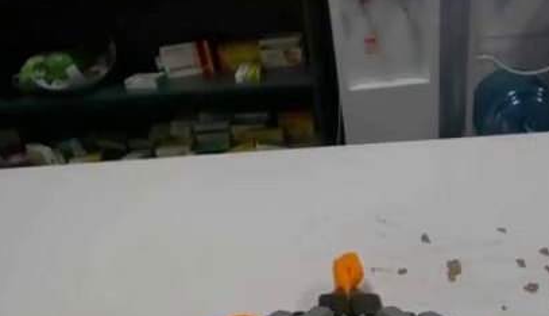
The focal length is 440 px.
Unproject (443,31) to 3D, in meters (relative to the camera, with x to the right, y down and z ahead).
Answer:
(0.598, -0.447, 1.545)

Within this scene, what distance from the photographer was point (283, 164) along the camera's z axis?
37.7cm

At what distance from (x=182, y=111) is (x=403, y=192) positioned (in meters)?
1.65

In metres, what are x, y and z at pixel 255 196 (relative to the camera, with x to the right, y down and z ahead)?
(-0.014, 0.030, 0.346)

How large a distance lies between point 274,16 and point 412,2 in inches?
23.29

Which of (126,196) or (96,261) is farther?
(126,196)

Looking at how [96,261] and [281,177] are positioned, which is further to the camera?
[281,177]

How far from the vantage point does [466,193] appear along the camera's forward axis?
0.965 ft

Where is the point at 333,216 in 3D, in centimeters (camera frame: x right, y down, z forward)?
(4.2, 4.1, 30.5)

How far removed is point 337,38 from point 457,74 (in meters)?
0.59

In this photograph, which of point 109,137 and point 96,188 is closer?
point 96,188

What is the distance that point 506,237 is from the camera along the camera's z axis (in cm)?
25.2

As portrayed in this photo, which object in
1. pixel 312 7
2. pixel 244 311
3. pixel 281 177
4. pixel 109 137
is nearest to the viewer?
pixel 244 311

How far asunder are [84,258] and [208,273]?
101 mm

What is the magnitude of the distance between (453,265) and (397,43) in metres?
1.12

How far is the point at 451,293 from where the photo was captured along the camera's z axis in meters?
0.23

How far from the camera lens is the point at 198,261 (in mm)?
294

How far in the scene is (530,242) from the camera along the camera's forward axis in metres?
0.24

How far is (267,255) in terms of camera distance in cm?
28.5

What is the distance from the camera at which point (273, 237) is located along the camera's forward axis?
300 mm

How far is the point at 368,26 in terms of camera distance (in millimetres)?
1252

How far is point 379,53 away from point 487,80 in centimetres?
43.0

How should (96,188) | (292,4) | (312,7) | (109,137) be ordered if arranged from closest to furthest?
(96,188) → (312,7) → (292,4) → (109,137)
